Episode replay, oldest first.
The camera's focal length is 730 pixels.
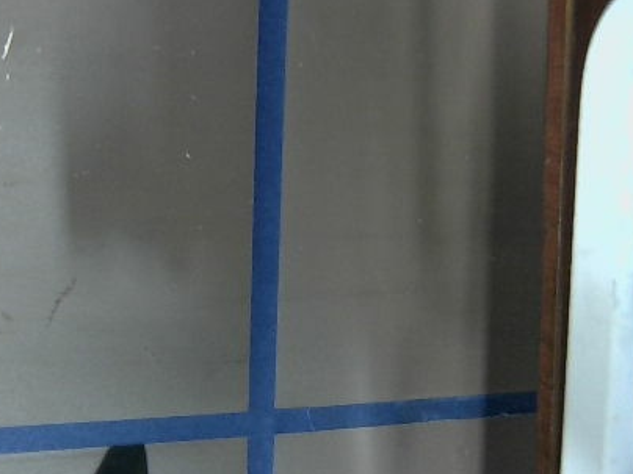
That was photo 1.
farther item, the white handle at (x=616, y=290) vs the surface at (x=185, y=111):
the surface at (x=185, y=111)
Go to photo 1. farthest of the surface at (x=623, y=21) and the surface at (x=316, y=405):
the surface at (x=316, y=405)
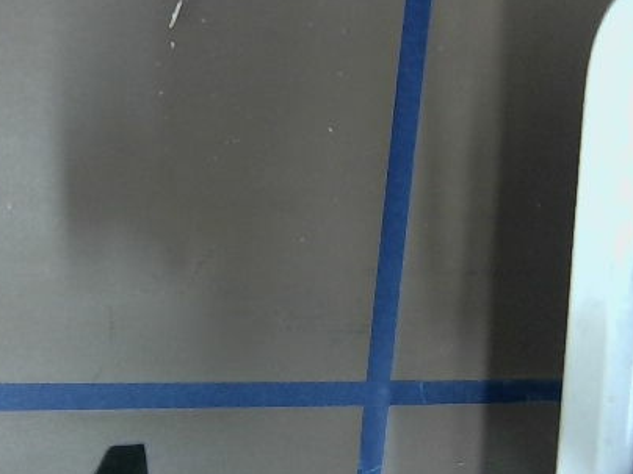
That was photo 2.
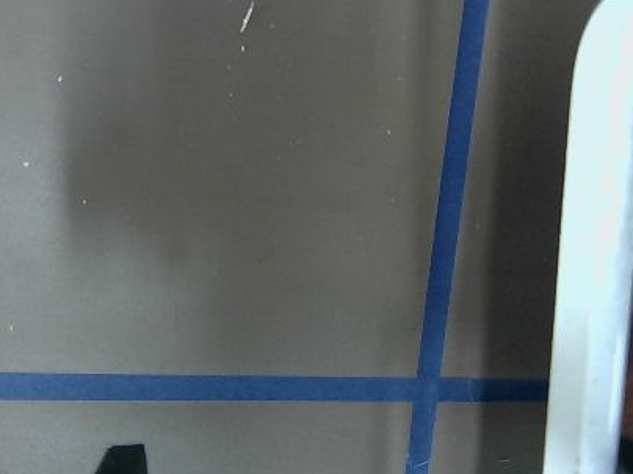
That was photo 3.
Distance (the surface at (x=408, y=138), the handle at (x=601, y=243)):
14.7 cm
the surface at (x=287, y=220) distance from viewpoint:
26.5 cm
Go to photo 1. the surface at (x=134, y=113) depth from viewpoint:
23.9 cm
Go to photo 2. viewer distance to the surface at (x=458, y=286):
28.4 cm
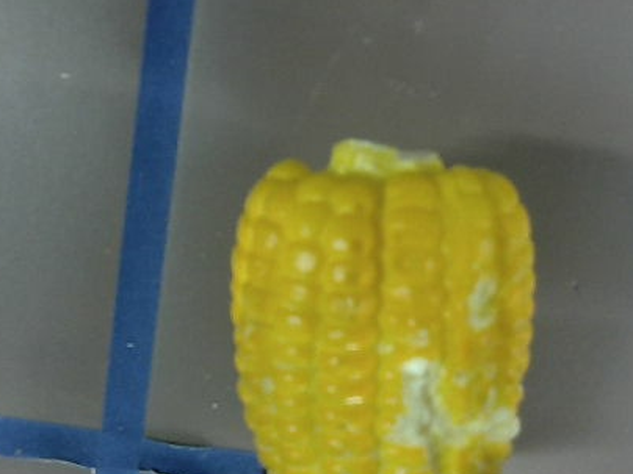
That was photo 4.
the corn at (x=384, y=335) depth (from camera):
10.8 cm
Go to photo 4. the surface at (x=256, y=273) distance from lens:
11.4 cm
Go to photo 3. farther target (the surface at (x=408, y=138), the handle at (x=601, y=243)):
the surface at (x=408, y=138)
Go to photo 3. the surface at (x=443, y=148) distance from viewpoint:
27.4 cm
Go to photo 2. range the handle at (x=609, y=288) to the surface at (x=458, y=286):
14.7 cm
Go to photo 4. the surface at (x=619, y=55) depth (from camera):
15.9 cm
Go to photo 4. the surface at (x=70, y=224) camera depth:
16.6 cm
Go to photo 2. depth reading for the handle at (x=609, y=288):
13.7 cm
